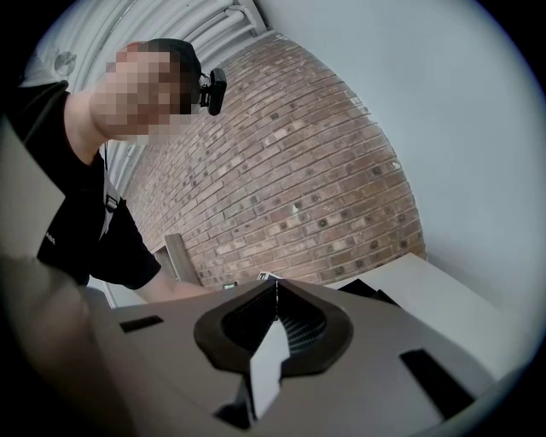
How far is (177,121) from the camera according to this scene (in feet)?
2.617

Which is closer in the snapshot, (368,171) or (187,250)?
(368,171)

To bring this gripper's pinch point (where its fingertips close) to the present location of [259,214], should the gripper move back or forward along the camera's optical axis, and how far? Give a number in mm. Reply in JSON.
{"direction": "forward", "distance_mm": 520}

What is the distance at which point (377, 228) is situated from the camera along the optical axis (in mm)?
472

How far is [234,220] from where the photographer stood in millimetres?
677

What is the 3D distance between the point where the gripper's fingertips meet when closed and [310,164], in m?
0.537

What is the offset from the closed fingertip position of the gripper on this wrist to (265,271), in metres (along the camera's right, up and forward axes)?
(-0.047, -0.239, 0.543)

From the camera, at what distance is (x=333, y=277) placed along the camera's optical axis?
0.545m

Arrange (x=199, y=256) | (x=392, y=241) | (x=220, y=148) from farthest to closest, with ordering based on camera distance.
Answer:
(x=199, y=256)
(x=220, y=148)
(x=392, y=241)

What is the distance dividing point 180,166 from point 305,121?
0.891m

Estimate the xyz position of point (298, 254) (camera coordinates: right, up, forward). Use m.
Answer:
(0.104, -0.180, 0.588)

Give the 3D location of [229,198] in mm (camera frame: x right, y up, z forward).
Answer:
(-255, 98, 674)

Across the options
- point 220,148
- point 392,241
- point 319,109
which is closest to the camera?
point 392,241

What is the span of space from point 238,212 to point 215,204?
16.7cm

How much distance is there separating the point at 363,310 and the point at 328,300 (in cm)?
2.1

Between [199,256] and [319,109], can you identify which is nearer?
[319,109]

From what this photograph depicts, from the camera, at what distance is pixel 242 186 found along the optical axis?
0.642m

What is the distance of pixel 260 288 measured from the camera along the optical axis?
8.9 centimetres

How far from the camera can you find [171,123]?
823 mm

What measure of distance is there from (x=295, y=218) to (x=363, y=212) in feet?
0.977

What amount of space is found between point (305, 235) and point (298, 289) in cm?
49.7

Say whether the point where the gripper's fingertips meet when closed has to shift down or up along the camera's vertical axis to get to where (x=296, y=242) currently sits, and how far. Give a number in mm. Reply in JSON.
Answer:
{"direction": "down", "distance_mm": 69}

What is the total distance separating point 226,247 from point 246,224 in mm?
204

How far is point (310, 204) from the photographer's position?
550 mm

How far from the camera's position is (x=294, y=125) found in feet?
1.755

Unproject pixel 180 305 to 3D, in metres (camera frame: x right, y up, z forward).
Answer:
(-0.051, -0.048, 0.052)

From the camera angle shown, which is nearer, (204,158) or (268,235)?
(268,235)
